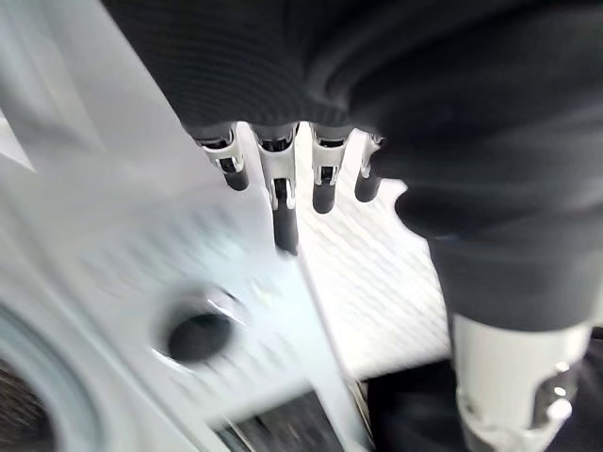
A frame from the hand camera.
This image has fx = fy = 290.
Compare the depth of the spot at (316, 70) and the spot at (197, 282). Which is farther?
The spot at (197, 282)
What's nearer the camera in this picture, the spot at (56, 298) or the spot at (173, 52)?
The spot at (173, 52)
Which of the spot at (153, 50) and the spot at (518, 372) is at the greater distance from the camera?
The spot at (518, 372)
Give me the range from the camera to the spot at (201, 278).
0.218 meters
